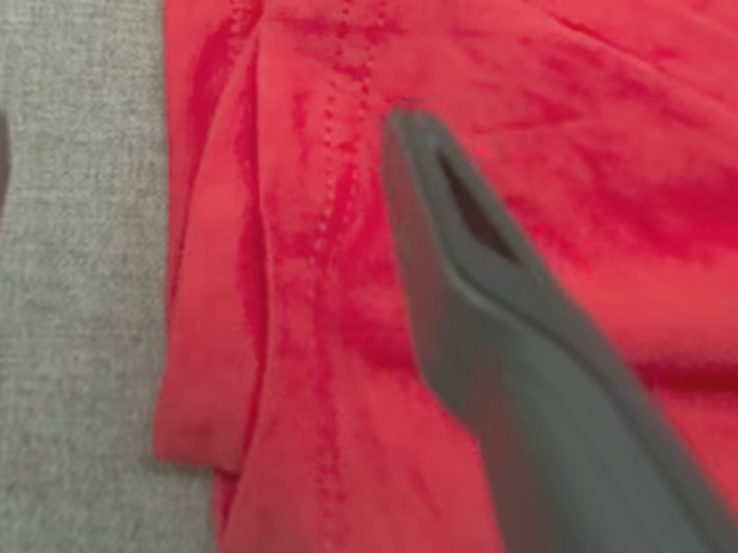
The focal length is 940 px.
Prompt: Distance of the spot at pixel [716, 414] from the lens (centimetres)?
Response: 14.9 cm

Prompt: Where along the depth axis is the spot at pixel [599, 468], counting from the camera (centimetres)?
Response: 7.3 cm

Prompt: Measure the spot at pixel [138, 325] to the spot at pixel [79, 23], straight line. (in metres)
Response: 0.054 m

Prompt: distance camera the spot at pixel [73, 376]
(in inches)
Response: 5.1 in

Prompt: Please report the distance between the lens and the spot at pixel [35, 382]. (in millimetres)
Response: 127 mm

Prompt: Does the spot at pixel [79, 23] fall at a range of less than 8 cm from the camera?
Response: No

